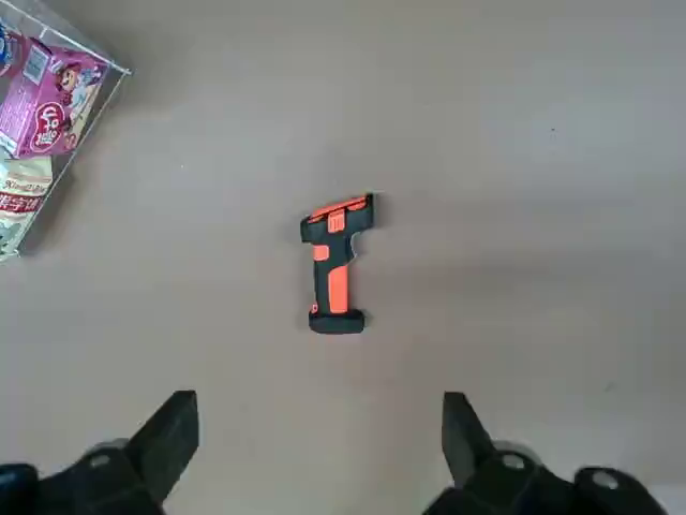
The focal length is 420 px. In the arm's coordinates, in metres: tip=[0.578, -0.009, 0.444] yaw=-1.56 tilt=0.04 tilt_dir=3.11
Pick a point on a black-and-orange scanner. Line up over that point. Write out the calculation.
Black-and-orange scanner: at (338, 262)
Spot straight below the gripper: (344, 251)
Offset right in the picture ≈ -0.008 m
Offset up in the picture ≈ -0.015 m
Picture right, in the arm's axes = (cos(yaw), sin(yaw)) = (cos(-1.56), sin(-1.56)) = (0.011, -1.000)
Picture up, in the arm's axes = (-sin(yaw), cos(yaw)) = (1.000, 0.011)
Move = offset right · picture right + offset up · picture up = -0.008 · (0.011, -1.000) + (-0.015) · (1.000, 0.011) = (-0.015, 0.008) m
Goal = tip + move = (0.578, -0.009) + (-0.015, 0.008) = (0.563, -0.001) m
Length of the move = √((-0.015)² + 0.008²) = 0.017 m
Lined up before moving (within 0.02 m)? 0.017 < 0.02, so yes
